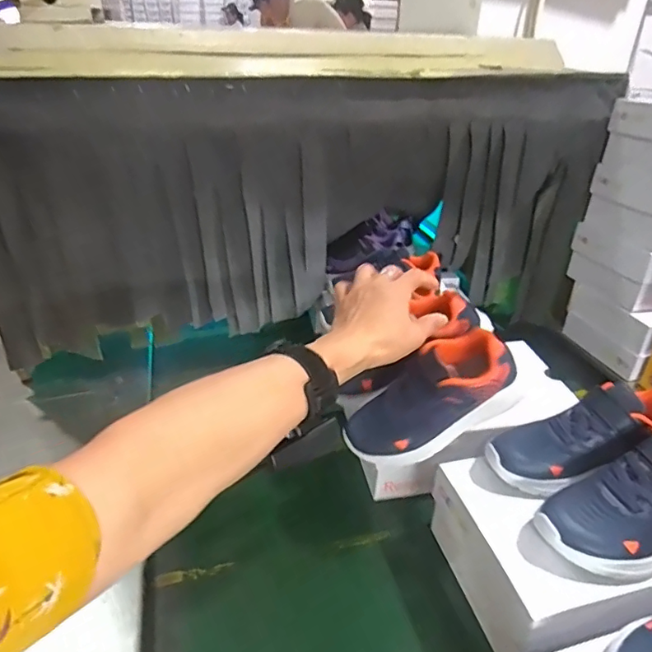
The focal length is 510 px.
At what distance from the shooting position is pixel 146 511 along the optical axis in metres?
0.266

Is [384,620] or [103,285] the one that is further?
[103,285]

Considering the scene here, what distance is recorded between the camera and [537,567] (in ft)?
1.555

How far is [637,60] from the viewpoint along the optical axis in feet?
6.634

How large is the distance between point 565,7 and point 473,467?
1864 millimetres

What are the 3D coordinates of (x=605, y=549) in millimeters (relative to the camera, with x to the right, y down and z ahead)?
(251, 201, 459)

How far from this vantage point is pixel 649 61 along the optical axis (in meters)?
2.008

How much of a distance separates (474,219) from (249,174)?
1.390 feet

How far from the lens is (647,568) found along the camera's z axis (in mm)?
458

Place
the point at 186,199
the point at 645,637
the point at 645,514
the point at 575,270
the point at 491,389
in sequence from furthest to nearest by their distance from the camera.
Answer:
the point at 575,270 > the point at 186,199 > the point at 491,389 > the point at 645,514 > the point at 645,637

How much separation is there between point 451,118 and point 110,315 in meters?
0.617

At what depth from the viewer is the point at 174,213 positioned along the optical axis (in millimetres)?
755

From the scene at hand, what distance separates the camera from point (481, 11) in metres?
1.687

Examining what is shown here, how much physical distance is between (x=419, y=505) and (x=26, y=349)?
627mm

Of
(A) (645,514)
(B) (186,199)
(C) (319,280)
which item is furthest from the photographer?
(C) (319,280)

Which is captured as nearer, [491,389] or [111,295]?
[491,389]

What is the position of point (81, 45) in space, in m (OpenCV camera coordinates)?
(-0.467, -0.536, 0.976)

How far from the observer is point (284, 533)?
2.017 ft

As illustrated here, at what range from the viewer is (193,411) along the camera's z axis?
1.028ft

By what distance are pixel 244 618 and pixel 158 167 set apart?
0.577 m

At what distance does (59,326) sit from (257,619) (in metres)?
0.518

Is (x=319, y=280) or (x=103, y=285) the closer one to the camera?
(x=103, y=285)

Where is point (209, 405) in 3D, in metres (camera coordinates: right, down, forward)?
(-0.074, 0.050, 0.323)
